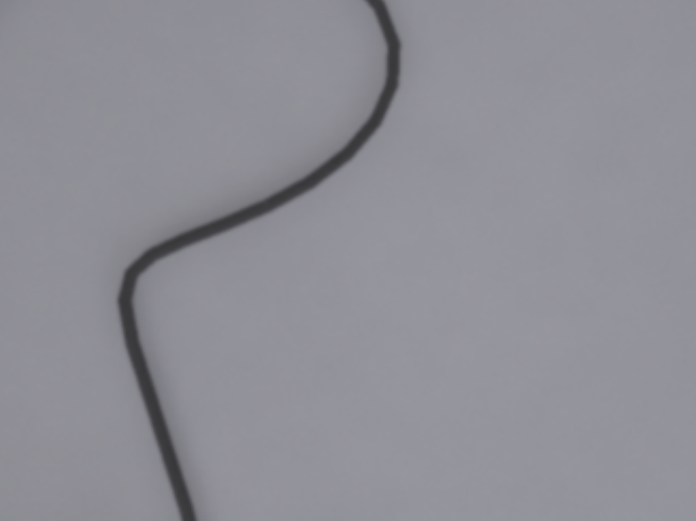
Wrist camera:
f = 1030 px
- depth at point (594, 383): 28 centimetres.
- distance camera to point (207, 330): 27 centimetres.
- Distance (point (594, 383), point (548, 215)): 5 centimetres.
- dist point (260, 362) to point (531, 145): 9 centimetres.
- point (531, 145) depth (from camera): 28 centimetres.
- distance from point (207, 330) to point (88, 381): 3 centimetres.
